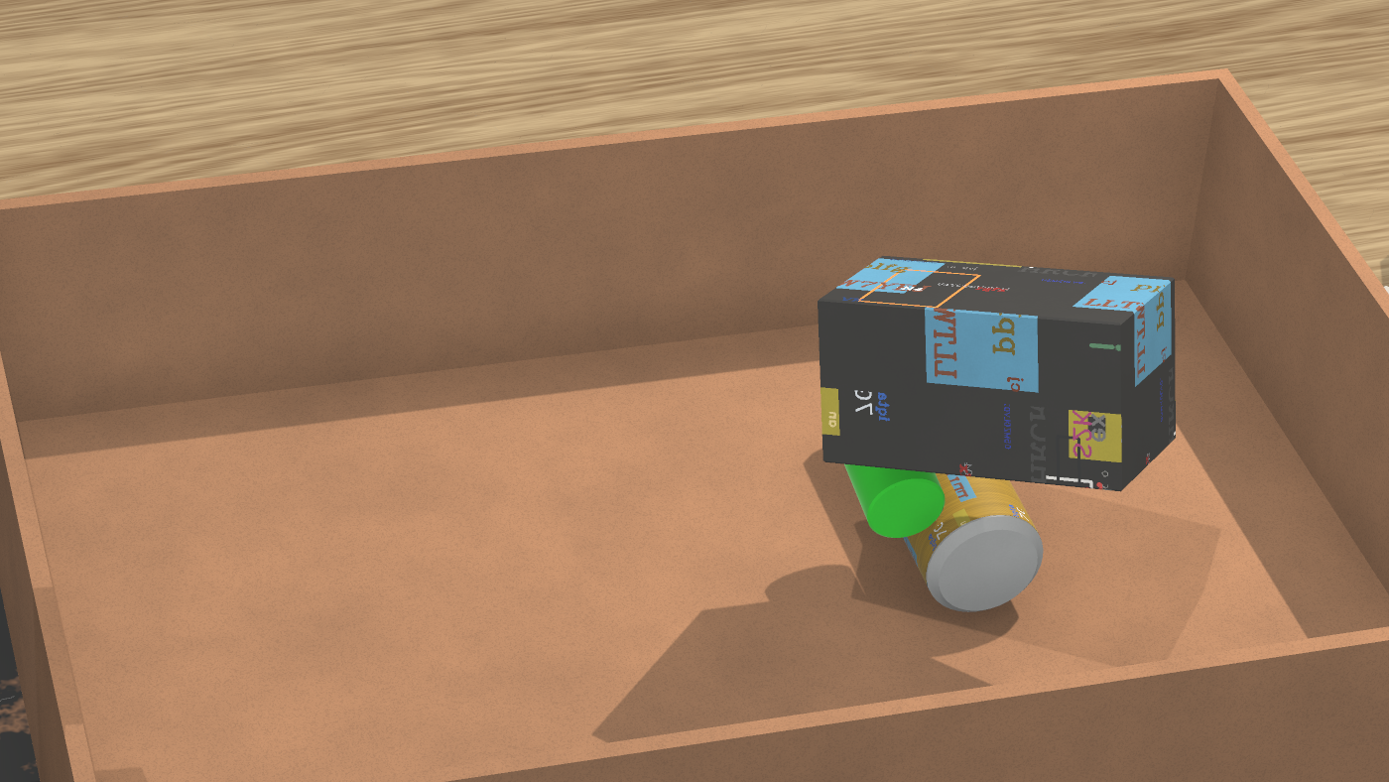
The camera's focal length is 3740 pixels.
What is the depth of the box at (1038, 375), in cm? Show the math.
True size ~ 14.7 cm
Edges: (819, 359), (1174, 386)
Size in the image = sqrt((1174 - 819)**2 + (386 - 359)**2) = 356 px
Depth = focal length * true size / size in the image = 3740 * 14.7 / 356 = 154.4 cm
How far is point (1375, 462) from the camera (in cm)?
165.2
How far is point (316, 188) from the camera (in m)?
1.665
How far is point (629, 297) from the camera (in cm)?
175.1
